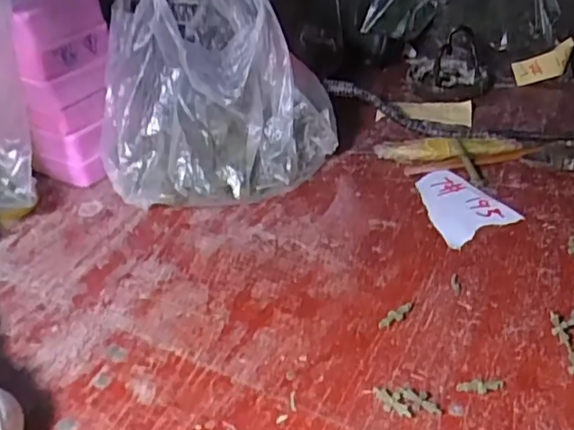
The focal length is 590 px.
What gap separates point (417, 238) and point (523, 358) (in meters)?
0.101

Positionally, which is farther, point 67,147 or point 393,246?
point 67,147

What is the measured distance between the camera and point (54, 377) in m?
0.282

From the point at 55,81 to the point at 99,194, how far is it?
0.235 ft

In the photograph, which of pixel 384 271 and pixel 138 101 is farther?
pixel 138 101

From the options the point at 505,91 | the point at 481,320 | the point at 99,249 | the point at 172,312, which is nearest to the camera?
the point at 481,320

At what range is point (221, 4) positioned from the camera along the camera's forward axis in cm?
34.8

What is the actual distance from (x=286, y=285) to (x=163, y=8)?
6.34 inches

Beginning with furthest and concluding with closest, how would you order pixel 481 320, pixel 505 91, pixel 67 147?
pixel 505 91 > pixel 67 147 > pixel 481 320

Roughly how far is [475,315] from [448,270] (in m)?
0.035

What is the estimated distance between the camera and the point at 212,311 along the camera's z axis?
30.3 centimetres

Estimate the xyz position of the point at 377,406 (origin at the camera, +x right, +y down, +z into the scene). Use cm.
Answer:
(3.9, 8.1, 24.6)

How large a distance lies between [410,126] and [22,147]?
0.792 ft

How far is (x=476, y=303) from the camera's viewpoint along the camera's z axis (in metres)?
0.288

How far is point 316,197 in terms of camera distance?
376 millimetres

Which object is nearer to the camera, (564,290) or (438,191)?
(564,290)

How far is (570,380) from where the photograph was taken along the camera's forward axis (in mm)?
243

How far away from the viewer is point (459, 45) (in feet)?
1.741

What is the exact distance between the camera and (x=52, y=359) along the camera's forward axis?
0.290 metres

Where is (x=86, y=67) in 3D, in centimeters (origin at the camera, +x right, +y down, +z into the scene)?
(-11.5, -8.7, 37.8)

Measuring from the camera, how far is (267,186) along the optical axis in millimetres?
382

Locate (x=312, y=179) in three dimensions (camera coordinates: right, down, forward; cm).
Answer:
(1.8, -2.4, 39.3)

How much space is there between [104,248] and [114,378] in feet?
0.318
